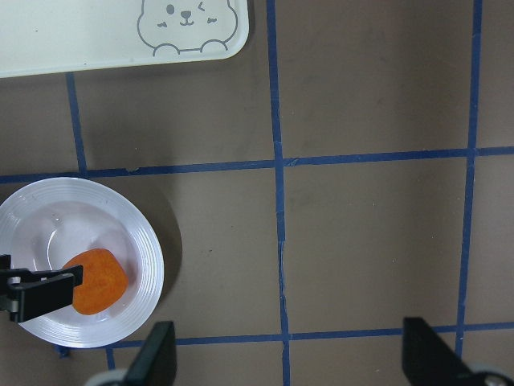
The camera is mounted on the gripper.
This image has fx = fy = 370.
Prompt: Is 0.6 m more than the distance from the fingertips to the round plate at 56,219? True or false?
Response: true

